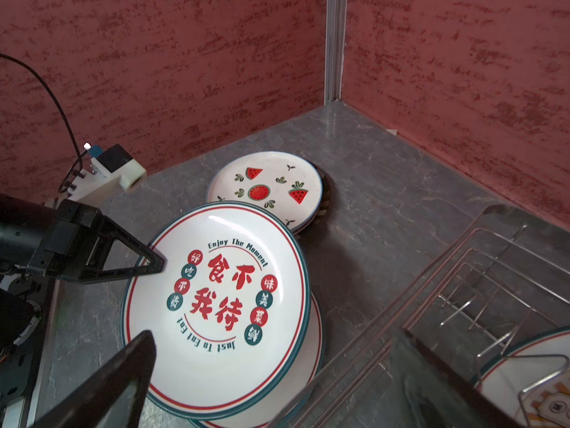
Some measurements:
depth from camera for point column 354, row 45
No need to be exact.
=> approximately 60 centimeters
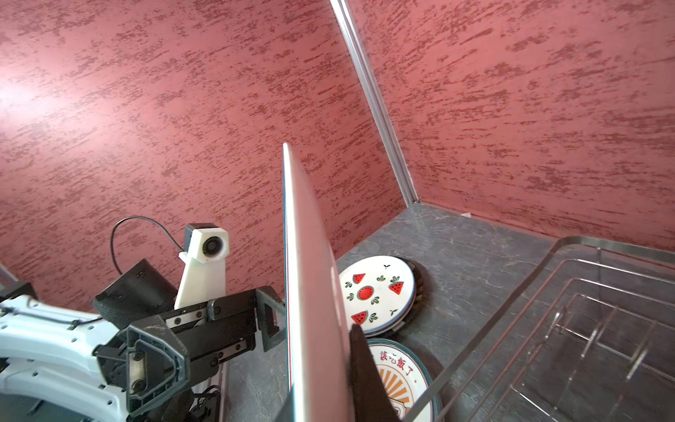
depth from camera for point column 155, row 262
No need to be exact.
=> approximately 64 centimeters
